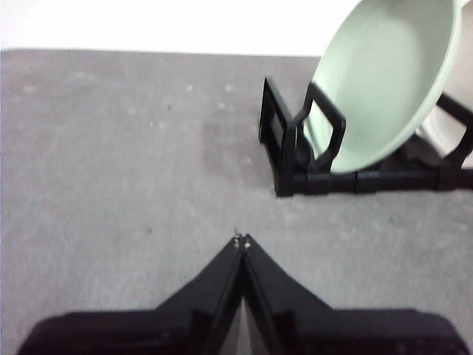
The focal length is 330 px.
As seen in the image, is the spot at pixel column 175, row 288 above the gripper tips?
no
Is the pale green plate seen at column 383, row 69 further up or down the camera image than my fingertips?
up
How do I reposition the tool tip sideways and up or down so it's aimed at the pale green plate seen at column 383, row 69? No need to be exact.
141 mm right, 55 mm up
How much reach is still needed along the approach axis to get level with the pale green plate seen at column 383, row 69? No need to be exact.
238 mm
